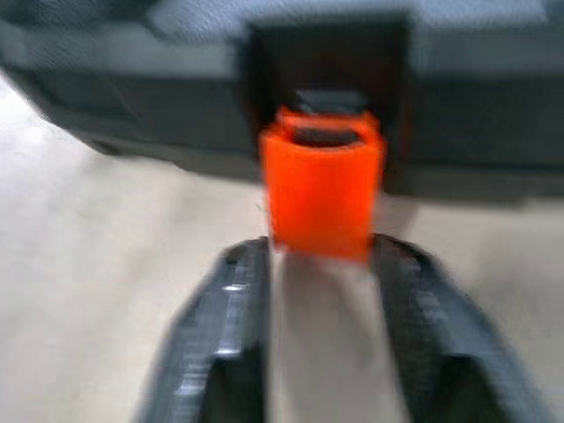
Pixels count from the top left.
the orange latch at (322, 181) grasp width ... 28 mm
